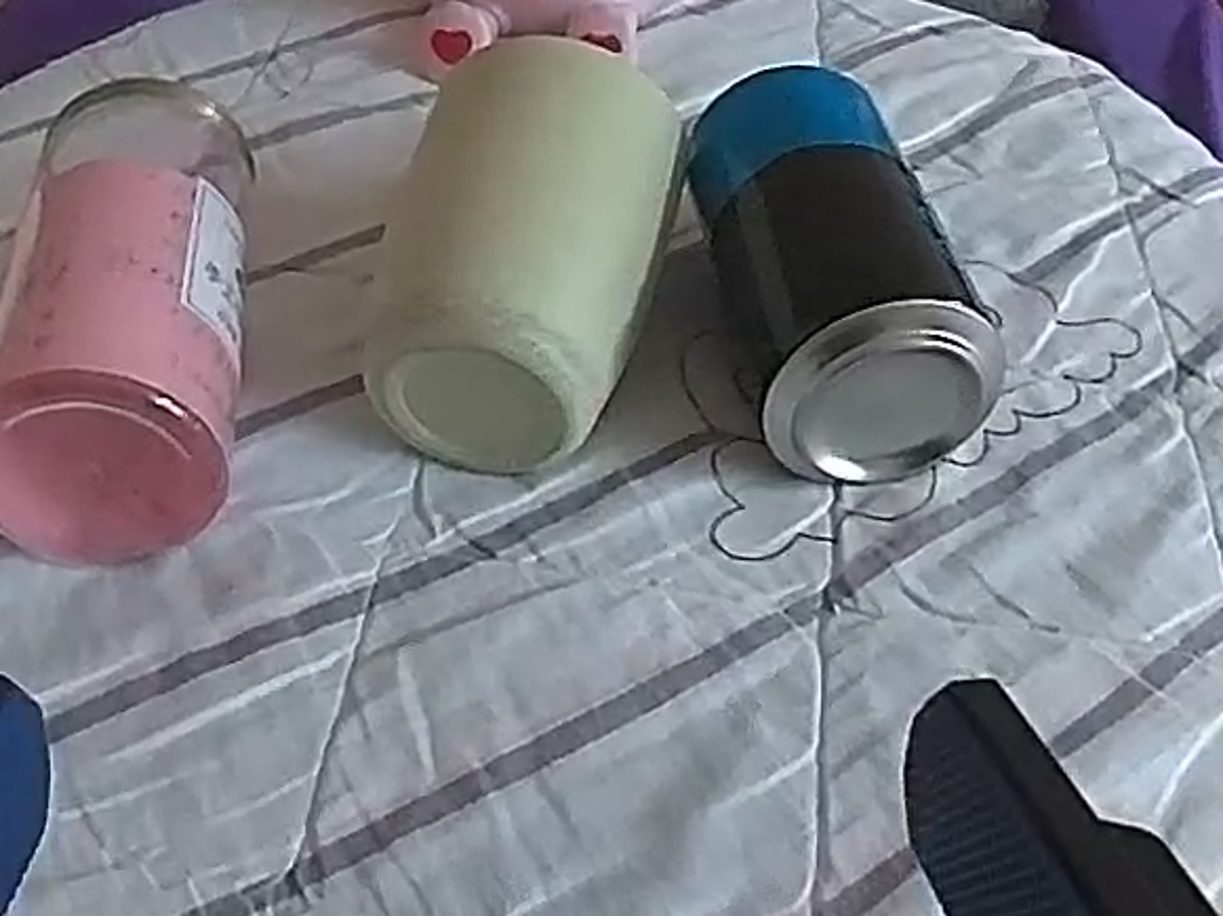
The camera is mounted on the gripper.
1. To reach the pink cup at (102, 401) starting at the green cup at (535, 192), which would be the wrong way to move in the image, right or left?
right
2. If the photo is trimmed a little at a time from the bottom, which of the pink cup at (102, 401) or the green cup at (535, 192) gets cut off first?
the pink cup
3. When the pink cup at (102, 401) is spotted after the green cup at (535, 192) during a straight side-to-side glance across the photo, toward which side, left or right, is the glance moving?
left
